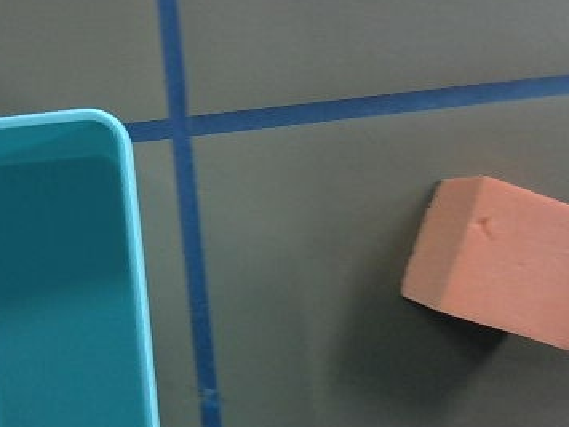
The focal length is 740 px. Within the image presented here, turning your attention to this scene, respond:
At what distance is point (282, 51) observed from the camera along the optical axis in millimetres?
372

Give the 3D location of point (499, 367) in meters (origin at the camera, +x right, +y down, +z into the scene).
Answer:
(0.111, 0.080, 0.394)

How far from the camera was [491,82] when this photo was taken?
0.390m

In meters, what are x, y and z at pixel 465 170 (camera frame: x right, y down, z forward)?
(0.091, -0.021, 0.388)

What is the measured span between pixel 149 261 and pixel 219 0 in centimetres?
13.2

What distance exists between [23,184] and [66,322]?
70 millimetres

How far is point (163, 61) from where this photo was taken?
0.362 m

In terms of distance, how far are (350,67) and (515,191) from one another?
102mm

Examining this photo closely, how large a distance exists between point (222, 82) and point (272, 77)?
0.081ft

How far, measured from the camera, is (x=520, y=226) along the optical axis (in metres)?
0.332

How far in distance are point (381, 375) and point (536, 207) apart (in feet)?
0.376

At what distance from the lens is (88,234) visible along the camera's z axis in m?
0.355

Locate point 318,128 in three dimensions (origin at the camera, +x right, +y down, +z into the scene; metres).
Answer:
(0.017, -0.042, 0.375)

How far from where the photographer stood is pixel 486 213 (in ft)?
1.079

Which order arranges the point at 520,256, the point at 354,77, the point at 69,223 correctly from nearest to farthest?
the point at 520,256 → the point at 69,223 → the point at 354,77

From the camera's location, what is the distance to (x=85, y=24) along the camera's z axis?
355 millimetres

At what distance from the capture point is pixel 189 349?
0.366 meters

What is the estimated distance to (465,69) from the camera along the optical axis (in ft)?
1.271

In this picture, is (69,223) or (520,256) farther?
(69,223)

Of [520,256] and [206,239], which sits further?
[206,239]

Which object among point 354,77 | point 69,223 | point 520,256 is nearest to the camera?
point 520,256
